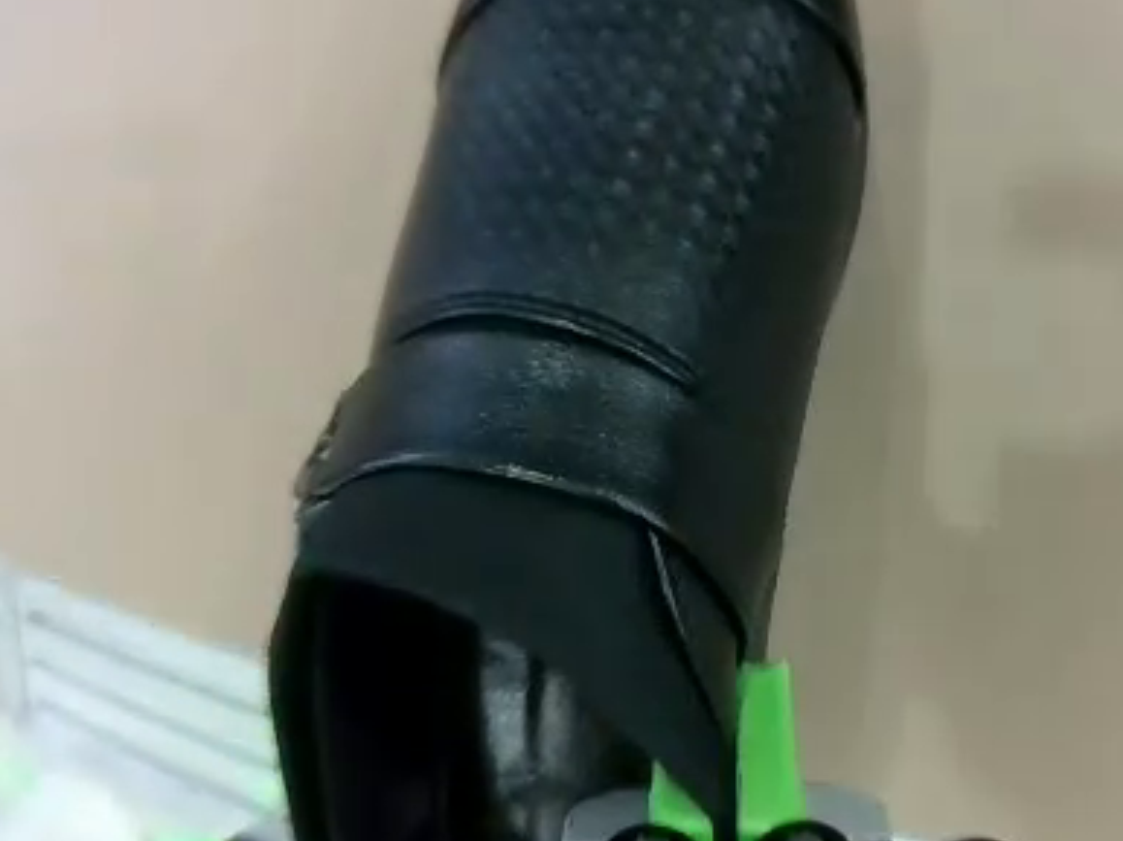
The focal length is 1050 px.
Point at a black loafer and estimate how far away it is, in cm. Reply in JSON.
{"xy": [548, 484], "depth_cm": 11.8}
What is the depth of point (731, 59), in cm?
14.6
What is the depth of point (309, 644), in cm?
13.1
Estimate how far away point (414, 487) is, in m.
0.117
